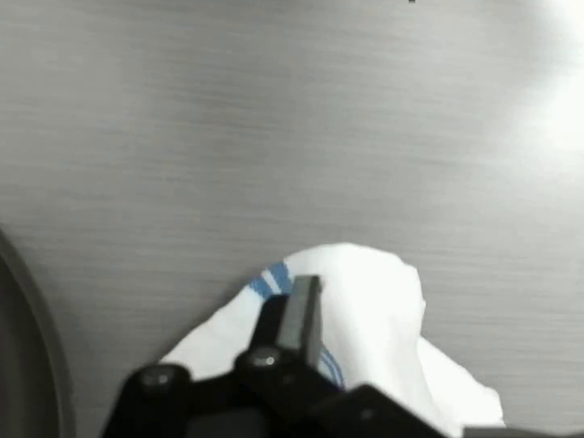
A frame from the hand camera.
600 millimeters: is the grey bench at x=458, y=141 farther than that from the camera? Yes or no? No
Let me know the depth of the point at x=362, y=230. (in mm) 342
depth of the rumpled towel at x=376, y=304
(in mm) 301
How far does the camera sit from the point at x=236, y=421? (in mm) 112
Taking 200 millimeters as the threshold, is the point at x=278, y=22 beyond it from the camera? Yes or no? Yes
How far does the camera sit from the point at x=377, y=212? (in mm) 343
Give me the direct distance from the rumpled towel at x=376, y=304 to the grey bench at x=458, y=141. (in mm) 118
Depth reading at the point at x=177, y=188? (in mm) 337
